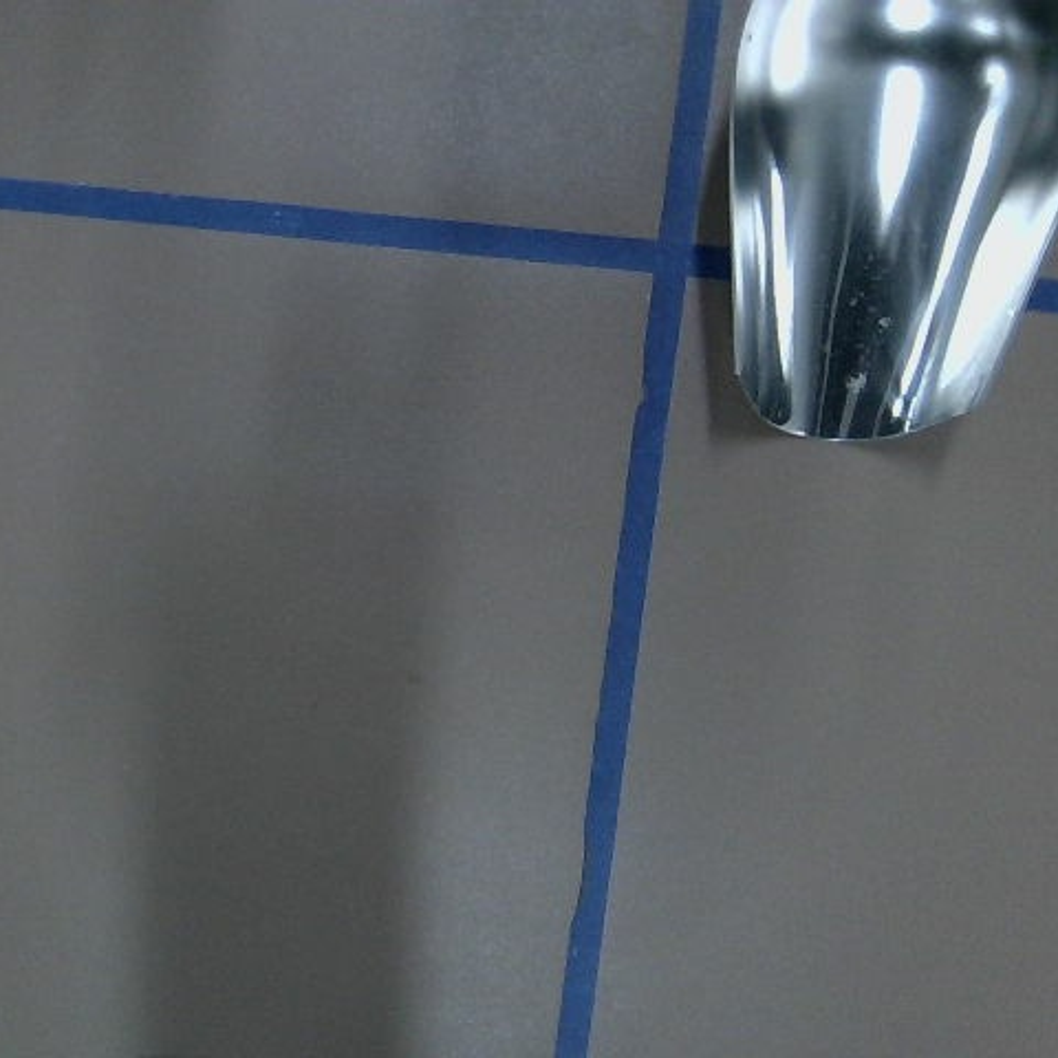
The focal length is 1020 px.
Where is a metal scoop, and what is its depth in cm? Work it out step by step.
Pixel: (913, 133)
Edges: (732, 219), (1056, 219)
Size in the image = 1056 − 732 = 324 px
Actual size ≈ 8.8 cm
Distance = focal length × actual size / size in the image = 1020 × 8.8 / 324 = 27.7 cm
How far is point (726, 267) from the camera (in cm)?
31.3
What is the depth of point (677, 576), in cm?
31.6
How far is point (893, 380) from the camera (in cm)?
29.5
